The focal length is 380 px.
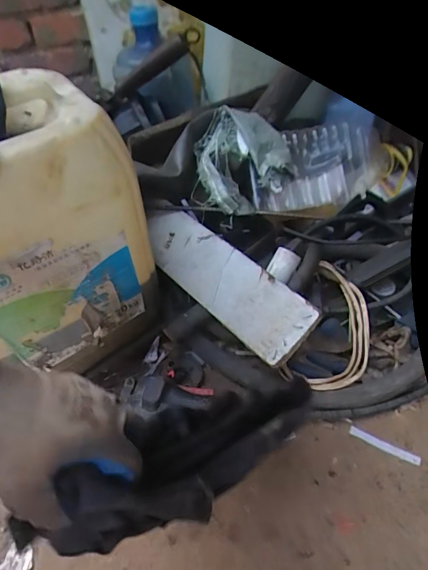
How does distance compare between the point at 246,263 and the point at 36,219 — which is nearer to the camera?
the point at 36,219

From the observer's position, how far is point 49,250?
41.3 cm

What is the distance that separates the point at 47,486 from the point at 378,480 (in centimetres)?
40.6

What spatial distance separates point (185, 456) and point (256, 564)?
0.199 metres

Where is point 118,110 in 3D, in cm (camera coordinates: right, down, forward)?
(-17.2, -31.5, 67.9)

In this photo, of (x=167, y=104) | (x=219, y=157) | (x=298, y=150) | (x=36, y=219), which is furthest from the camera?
(x=167, y=104)

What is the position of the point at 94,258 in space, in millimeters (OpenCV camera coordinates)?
(-145, -33, 456)

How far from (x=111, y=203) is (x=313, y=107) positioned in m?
0.575

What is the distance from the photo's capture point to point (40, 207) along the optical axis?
1.268 ft

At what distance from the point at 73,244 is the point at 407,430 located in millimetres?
490

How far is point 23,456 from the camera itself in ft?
0.759

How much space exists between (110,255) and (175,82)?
1.269 feet

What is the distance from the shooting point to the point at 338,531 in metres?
0.438

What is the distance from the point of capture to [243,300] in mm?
534

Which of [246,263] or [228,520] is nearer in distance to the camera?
[228,520]

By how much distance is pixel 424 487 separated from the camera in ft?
1.508

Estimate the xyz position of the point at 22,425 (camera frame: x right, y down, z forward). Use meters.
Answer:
(-0.118, 0.087, 0.232)

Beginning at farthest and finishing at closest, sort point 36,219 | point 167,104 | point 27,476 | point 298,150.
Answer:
point 167,104
point 298,150
point 36,219
point 27,476

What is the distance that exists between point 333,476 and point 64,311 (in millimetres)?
402

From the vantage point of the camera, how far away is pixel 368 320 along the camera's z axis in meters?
0.569

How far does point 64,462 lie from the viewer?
0.239m

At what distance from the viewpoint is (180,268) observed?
585 millimetres

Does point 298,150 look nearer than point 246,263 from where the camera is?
No
